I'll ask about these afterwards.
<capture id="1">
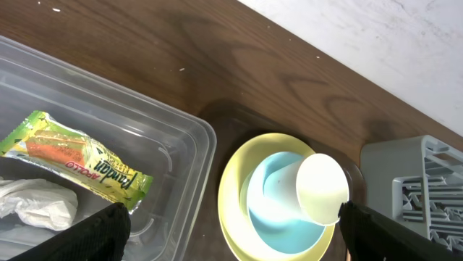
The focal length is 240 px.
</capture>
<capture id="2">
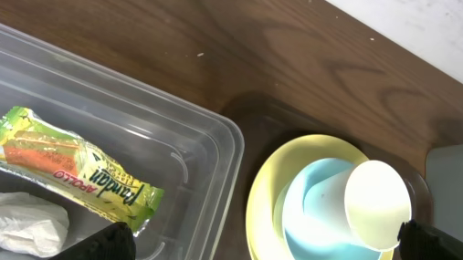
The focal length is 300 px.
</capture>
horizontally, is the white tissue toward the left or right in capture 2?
left
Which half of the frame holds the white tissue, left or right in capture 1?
left
